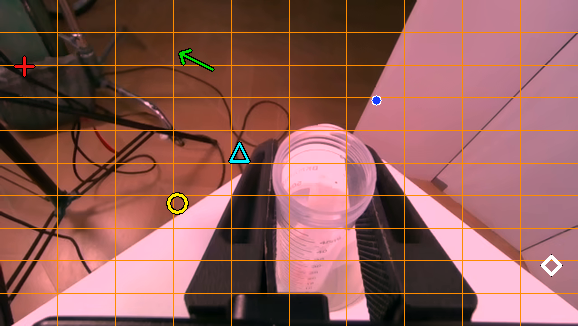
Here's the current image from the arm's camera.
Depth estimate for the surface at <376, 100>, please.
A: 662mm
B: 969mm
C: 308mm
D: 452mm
B: 969mm
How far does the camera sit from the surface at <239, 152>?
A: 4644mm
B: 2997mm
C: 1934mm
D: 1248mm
D: 1248mm
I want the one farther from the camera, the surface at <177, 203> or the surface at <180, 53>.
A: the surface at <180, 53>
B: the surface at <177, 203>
A: the surface at <180, 53>
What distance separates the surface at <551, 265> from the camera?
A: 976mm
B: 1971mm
A: 976mm
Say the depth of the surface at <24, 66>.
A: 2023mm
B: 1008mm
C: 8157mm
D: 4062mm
B: 1008mm
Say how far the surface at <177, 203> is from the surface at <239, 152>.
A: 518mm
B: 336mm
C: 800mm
B: 336mm
